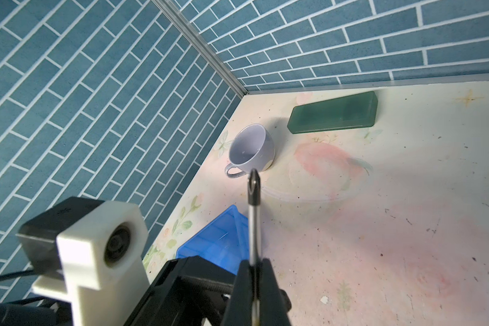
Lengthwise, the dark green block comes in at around 7.8 inches.
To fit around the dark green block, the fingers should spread 2.9 inches.
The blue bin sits 19.8 inches from the camera.
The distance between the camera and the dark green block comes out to 17.4 inches.
